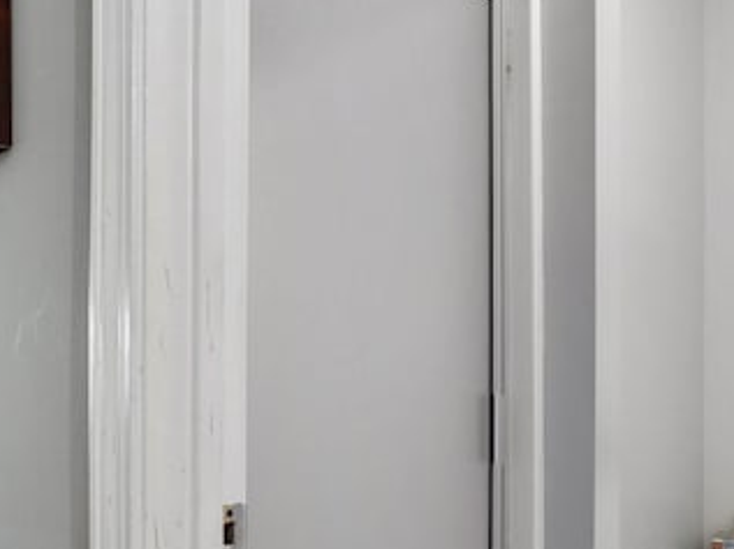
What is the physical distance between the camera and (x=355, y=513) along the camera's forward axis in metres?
1.09

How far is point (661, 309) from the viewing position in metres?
2.62

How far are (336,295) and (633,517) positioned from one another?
1.61m

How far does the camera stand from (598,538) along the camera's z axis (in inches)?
54.5

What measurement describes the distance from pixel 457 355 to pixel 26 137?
809 mm

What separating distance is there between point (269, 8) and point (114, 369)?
1.84 feet

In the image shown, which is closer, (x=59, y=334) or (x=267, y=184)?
(x=59, y=334)

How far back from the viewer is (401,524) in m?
1.18

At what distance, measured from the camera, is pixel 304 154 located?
107 centimetres

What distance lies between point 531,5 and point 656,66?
132 centimetres

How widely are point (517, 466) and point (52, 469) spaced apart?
35.2 inches

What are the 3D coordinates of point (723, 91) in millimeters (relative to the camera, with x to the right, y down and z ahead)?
(1216, -615, 3069)

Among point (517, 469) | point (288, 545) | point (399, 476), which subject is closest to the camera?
point (288, 545)

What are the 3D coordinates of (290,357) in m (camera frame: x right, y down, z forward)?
(-0.10, 0.11, 1.01)

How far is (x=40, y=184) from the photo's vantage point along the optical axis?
85cm

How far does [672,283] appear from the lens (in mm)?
2722

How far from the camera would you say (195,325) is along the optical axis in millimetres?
735

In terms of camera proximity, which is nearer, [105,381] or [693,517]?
[105,381]

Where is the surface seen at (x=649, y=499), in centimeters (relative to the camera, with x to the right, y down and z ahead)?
(85, 70, 244)

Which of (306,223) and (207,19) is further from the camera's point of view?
(306,223)

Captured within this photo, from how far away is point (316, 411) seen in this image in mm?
1041

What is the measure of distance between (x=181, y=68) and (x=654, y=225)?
2.13 metres

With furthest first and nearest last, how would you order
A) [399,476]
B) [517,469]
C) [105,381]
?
[517,469], [399,476], [105,381]
